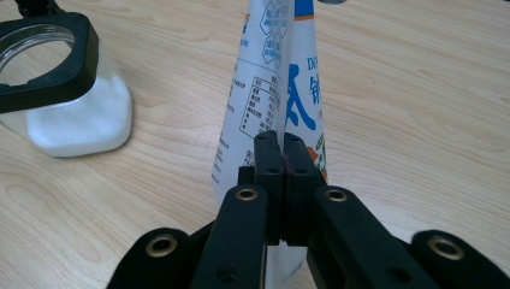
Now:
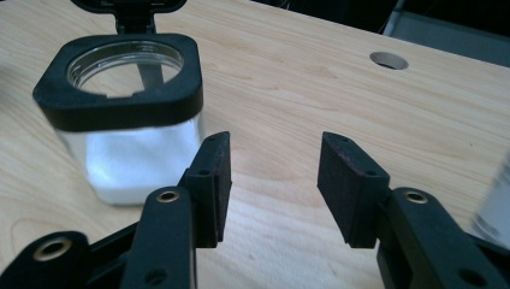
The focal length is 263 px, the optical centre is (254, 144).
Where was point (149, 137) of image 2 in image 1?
[72, 105]
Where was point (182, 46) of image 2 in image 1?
[74, 26]
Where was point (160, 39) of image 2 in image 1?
[57, 20]
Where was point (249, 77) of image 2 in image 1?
[183, 29]
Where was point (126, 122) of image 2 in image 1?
[30, 103]
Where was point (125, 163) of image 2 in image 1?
[56, 127]
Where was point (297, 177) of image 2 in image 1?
[207, 125]
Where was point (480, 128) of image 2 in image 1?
[391, 64]
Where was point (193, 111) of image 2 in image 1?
[81, 89]
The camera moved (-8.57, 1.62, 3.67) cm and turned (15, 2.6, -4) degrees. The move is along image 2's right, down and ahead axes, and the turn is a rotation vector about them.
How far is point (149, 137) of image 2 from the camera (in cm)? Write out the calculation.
Match in image 1: (72, 105)
Lens distortion: small
Without the rotation = (72, 105) rotated by (-15, -2.6, 4) degrees = (57, 161)
Shift in x = 57 - 149 = -92 px
Pixels from centre = 57 - 254 = -197 px
Depth = (focal length * move right - pixels from centre * move ahead) / shift = (263 * (-8.57) - (-197) * 3.67) / (-92) = (-2253.91 - (-722.99)) / (-92) = -1530.92 / (-92) = 16.6 cm
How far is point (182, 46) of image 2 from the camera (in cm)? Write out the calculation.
Match in image 1: (74, 26)
Lens distortion: small
Without the rotation = (74, 26) rotated by (-15, -2.6, 4) degrees = (78, 88)
Shift in x = 78 - 182 = -104 px
Pixels from centre = 78 - 254 = -176 px
Depth = (focal length * move right - pixels from centre * move ahead) / shift = (263 * (-8.57) - (-176) * 3.67) / (-104) = (-2253.91 - (-645.92)) / (-104) = -1607.99 / (-104) = 15.5 cm
